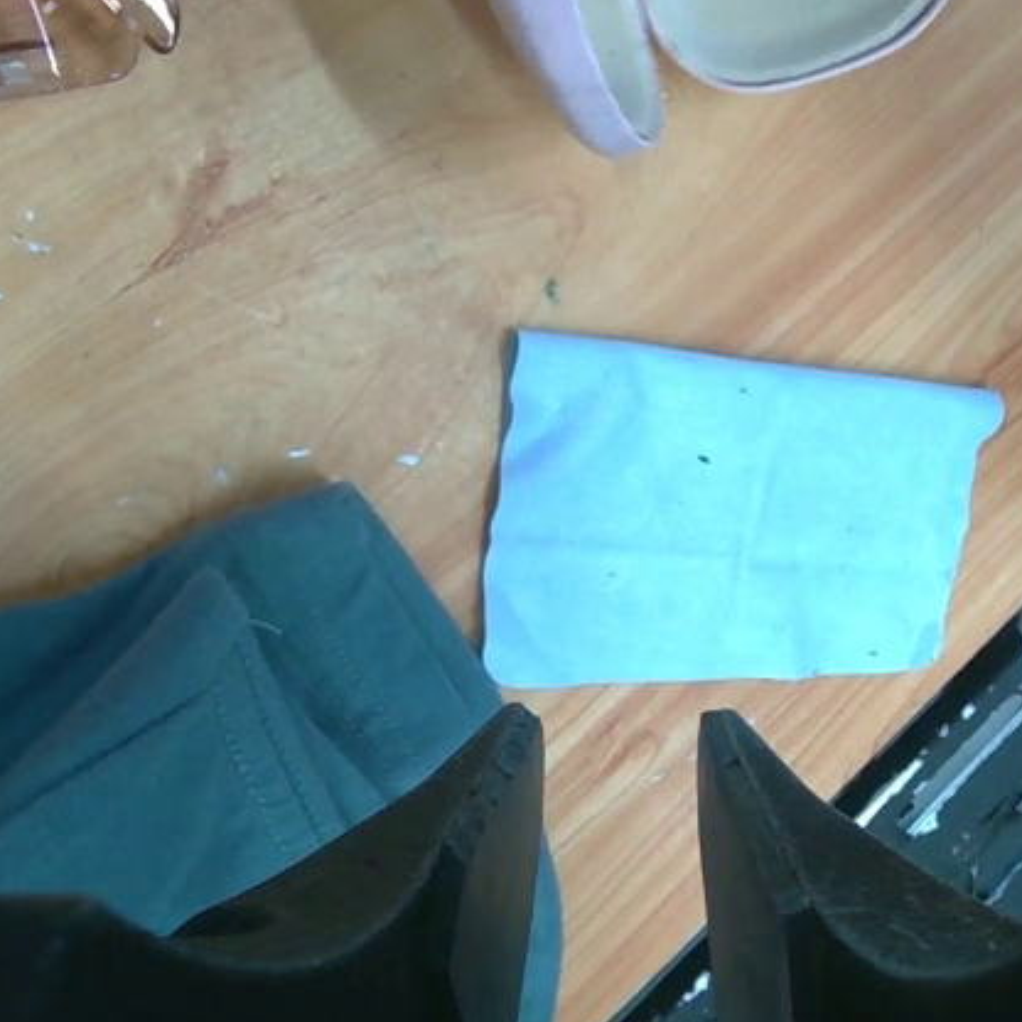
Prompt: The cloth at (733, 495) width? Tell me briefly.
Response: I'd say 7.4 cm.

Prompt: Estimate depth: the cloth at (733, 495). Tell me briefly.
Response: It's 24.3 cm away.

Prompt: camera to the teal garment at (119, 740) distance pls
Tell me briefly.
Response: Looks like 15.4 cm.

